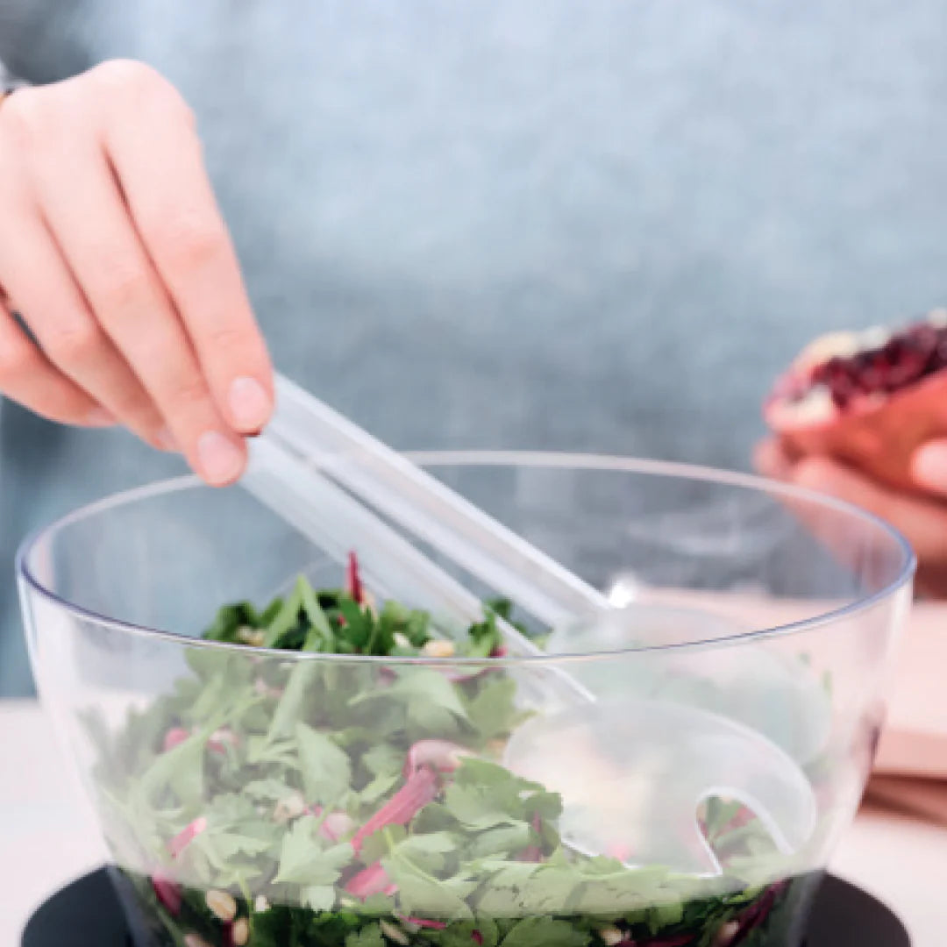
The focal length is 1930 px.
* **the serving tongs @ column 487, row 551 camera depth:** 54.4 cm
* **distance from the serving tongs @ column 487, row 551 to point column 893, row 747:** 13.7 cm
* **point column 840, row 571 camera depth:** 54.1 cm
